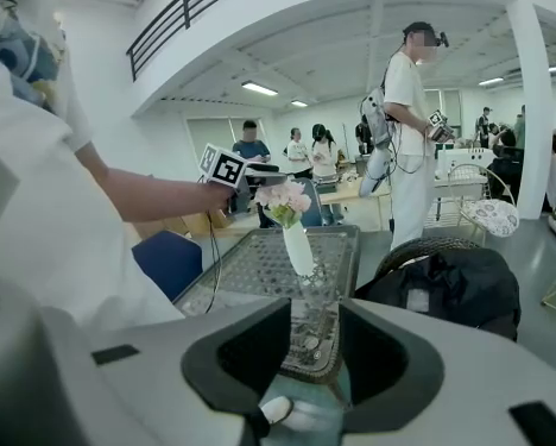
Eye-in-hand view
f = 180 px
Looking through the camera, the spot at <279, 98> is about 5.0 metres away.
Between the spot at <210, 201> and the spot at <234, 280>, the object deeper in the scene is the spot at <234, 280>.
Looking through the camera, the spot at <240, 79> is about 3.1 metres away.
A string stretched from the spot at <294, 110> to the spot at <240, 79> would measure 3.2 metres.
